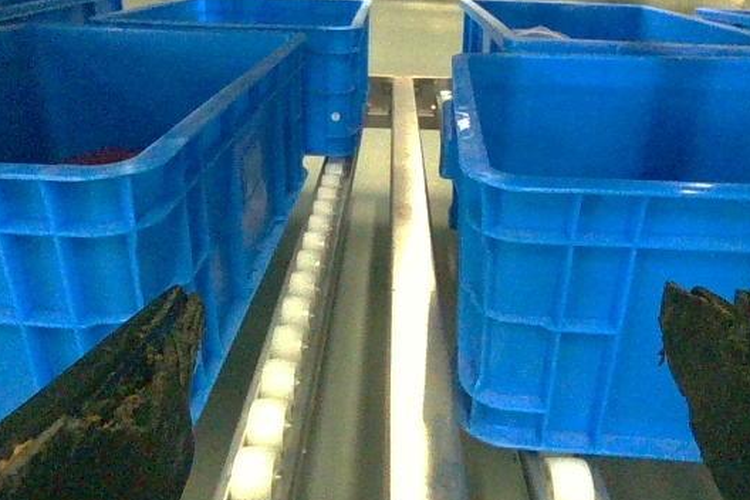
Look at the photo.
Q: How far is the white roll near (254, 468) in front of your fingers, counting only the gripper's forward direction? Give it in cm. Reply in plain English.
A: I'd say 11.8 cm.
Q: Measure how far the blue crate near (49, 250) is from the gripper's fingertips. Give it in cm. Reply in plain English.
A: 21.6 cm away.
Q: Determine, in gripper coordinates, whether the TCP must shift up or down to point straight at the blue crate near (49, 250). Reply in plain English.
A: To aim directly at the blue crate near (49, 250), the end effector must shift, in its own frame, down.
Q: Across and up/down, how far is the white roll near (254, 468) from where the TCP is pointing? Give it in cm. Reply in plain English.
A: Shift it 8.4 cm to the left and 22.9 cm down.
